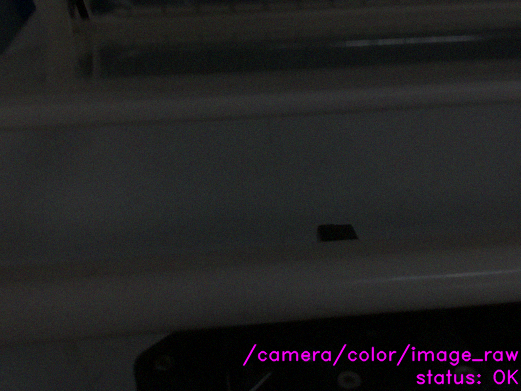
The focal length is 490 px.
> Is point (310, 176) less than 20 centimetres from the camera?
No
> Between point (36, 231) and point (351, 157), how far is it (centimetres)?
20.7 centimetres
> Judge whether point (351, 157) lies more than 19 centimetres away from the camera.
Yes
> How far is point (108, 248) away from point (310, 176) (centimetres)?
13.6 centimetres
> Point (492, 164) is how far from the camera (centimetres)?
32.6 centimetres
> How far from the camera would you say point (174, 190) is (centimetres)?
31.8 centimetres
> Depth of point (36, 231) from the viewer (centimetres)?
30.9 centimetres
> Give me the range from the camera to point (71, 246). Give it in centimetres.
30.7 centimetres
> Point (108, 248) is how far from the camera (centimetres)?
30.7 centimetres
